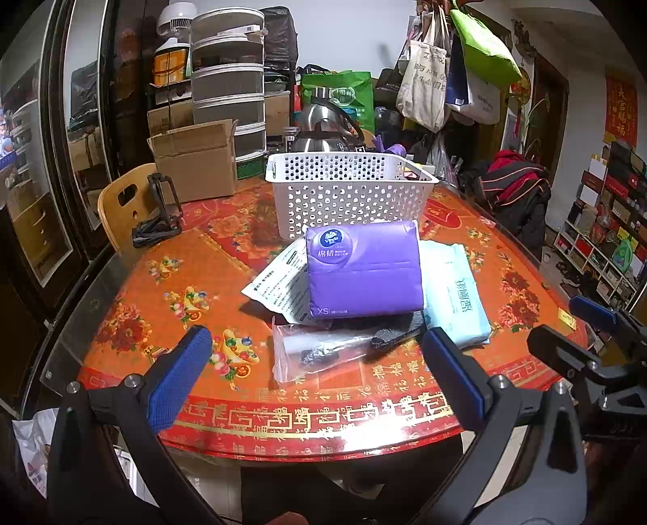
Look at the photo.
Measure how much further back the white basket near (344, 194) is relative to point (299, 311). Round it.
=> 8 cm
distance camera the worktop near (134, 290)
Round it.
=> 33 cm
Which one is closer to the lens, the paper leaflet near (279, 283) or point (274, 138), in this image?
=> The paper leaflet near (279, 283)
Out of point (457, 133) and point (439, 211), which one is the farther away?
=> Point (457, 133)
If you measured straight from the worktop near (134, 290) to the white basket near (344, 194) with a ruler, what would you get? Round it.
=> 38 cm
